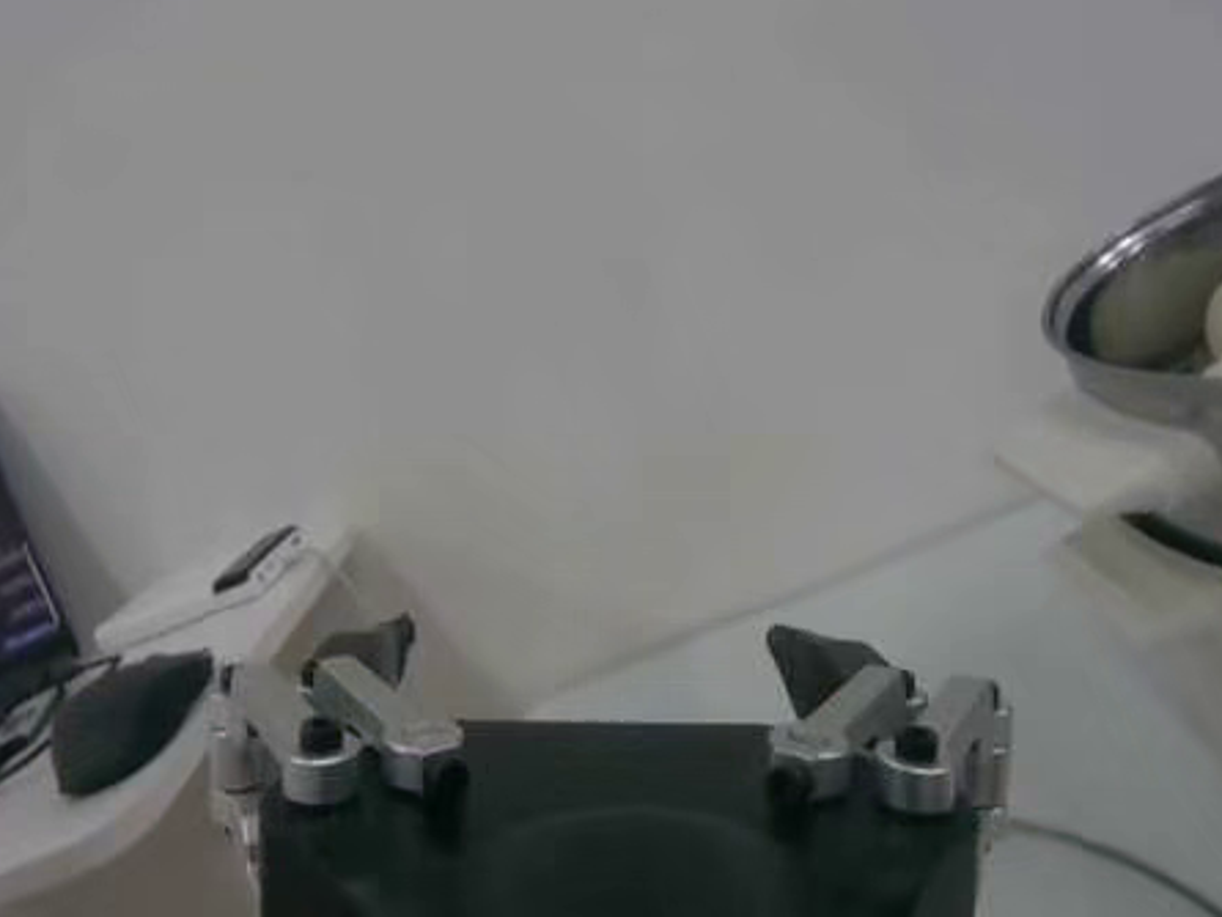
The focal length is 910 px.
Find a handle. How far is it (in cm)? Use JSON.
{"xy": [1108, 462], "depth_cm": 31.2}
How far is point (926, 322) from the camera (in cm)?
64.0
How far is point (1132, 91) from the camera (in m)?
0.585
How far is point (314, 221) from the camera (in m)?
0.667
